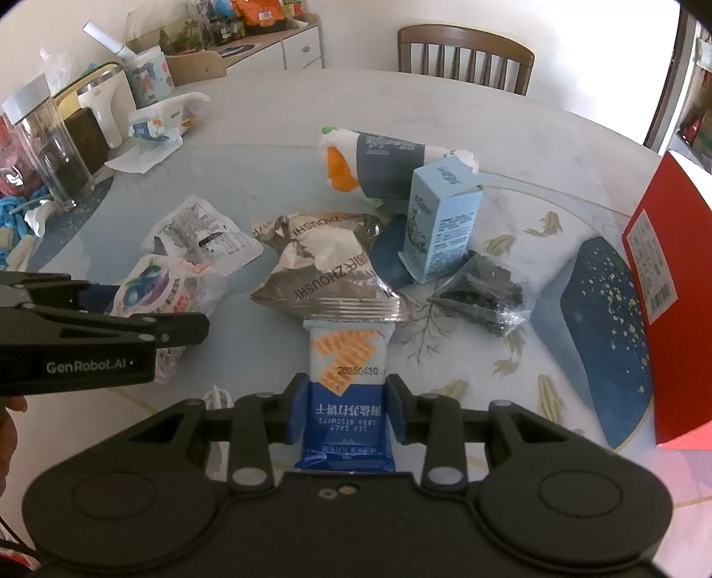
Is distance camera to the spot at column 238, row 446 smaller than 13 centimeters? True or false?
True
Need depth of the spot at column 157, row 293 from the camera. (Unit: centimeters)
Approx. 16.5 centimeters
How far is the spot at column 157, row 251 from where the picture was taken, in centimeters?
Approx. 23.8 centimeters
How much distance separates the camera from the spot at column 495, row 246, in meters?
Approx. 0.234 meters
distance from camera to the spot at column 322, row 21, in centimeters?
Approx. 85.9 centimeters
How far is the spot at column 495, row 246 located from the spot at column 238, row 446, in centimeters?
Approx. 22.9 centimeters
